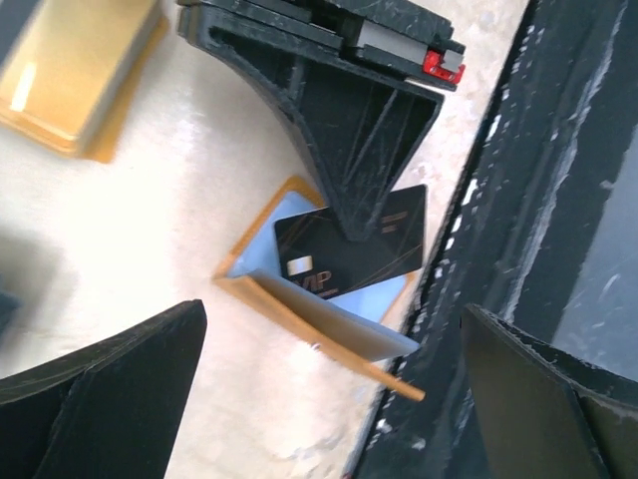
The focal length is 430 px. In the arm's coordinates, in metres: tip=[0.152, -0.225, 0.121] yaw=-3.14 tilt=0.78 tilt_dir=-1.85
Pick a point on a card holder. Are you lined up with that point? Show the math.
Card holder: pixel (336, 324)
Going straight down, the gripper lands at: (298, 277)
Offset right in the image ≈ 0.015 m
Offset up in the image ≈ -0.020 m
Image right, in the arm's axes = (cos(yaw), sin(yaw)) = (cos(-3.14), sin(-3.14)) = (-1.000, -0.002)
Image up, in the arm's axes = (-sin(yaw), cos(yaw)) = (0.002, -1.000)
Move = offset right · image right + offset up · image up = 0.015 · (-1.000, -0.002) + (-0.020) · (0.002, -1.000) = (-0.015, 0.020) m
Target = tip + move = (0.152, -0.225) + (-0.015, 0.020) = (0.137, -0.205) m
Length of the move = √((-0.015)² + 0.020²) = 0.025 m
Lined up (within 0.02 m)? 0.025 ≥ 0.02, so no
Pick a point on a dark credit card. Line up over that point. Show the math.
Dark credit card: pixel (333, 264)
Going straight down, the gripper lands at: (298, 277)
Offset right in the image ≈ 0.019 m
Offset up in the image ≈ 0.006 m
Image right, in the arm's axes = (cos(yaw), sin(yaw)) = (cos(-3.14), sin(-3.14)) = (-1.000, -0.002)
Image up, in the arm's axes = (-sin(yaw), cos(yaw)) = (0.002, -1.000)
Move = offset right · image right + offset up · image up = 0.019 · (-1.000, -0.002) + 0.006 · (0.002, -1.000) = (-0.019, -0.006) m
Target = tip + move = (0.152, -0.225) + (-0.019, -0.006) = (0.133, -0.231) m
Length of the move = √((-0.019)² + (-0.006)²) = 0.01992 m
Already lined up (within 0.02 m)? 0.01992 < 0.02, so yes
